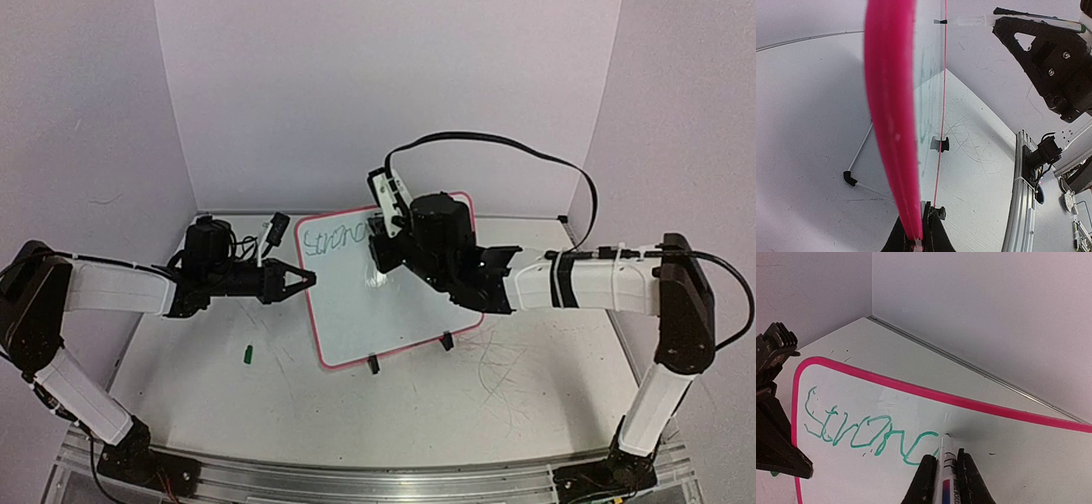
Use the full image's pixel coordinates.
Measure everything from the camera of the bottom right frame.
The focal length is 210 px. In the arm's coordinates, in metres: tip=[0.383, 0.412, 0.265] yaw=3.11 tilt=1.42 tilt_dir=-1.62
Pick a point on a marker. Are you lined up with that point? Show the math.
Marker: pixel (947, 461)
Where the gripper would land, going straight down: (950, 462)
Error right in the picture: about -0.003 m
Error up in the picture: about -0.005 m
Picture right, in the arm's axes = (cos(yaw), sin(yaw)) = (cos(3.11), sin(3.11)) = (-1.000, 0.032)
Picture up, in the arm's axes = (-sin(yaw), cos(yaw)) = (-0.032, -1.000)
Move = error right * picture right + error up * picture up = -0.003 * (-1.000, 0.032) + (-0.005) * (-0.032, -1.000) = (0.003, 0.005) m
Goal = tip + move = (0.383, 0.412) + (0.003, 0.005) = (0.386, 0.417) m
Length of the move = sqrt(0.003^2 + 0.005^2) = 0.006 m
Lined up (within 0.02 m)? 0.006 < 0.02, so yes
